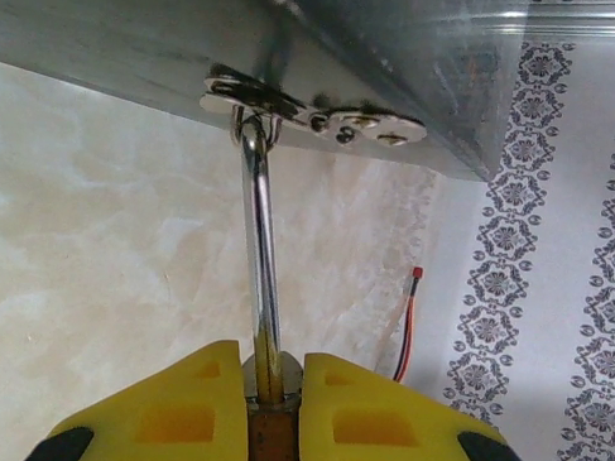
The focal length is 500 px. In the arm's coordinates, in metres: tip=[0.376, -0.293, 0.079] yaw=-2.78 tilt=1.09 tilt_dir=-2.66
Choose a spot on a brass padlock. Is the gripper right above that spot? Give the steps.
Brass padlock: at (273, 445)
Going straight down, the gripper lands at: (46, 293)
Error right in the picture ≈ -0.018 m (measured in the arm's xy plane; from this camera angle, the point appears right of the landing spot)
Error up in the picture ≈ 0.004 m
Picture right, in the arm's axes = (cos(yaw), sin(yaw)) = (cos(-2.78), sin(-2.78)) = (-0.935, -0.354)
Picture up, in the arm's axes = (-sin(yaw), cos(yaw)) = (0.354, -0.935)
Move = error right * picture right + error up * picture up = -0.018 * (-0.935, -0.354) + 0.004 * (0.354, -0.935) = (0.018, 0.003) m
Target = tip + move = (0.376, -0.293) + (0.018, 0.003) = (0.394, -0.290) m
Distance to move = sqrt(0.018^2 + 0.003^2) = 0.018 m
Lined up (within 0.02 m)? 0.018 < 0.02, so yes
